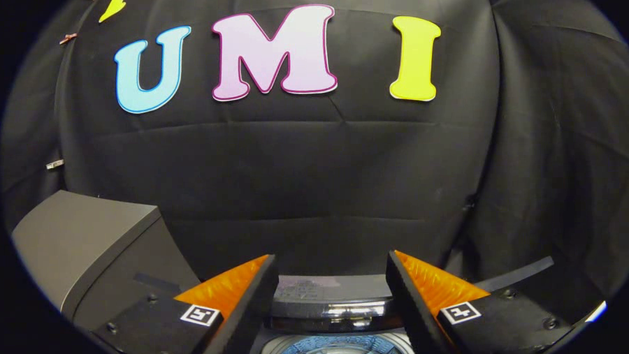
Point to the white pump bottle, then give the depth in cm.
white pump bottle not found
At what distance from the camera does the black cloth wall seen at x=328, y=188 appear?
90 centimeters
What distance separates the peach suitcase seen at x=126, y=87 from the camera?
not found
Any idea how far the spot at x=488, y=37 is from the spot at x=151, y=78?
152 centimeters
For this image, is the spot at x=527, y=204 less than 150 centimeters away from the camera? Return a boolean.
true
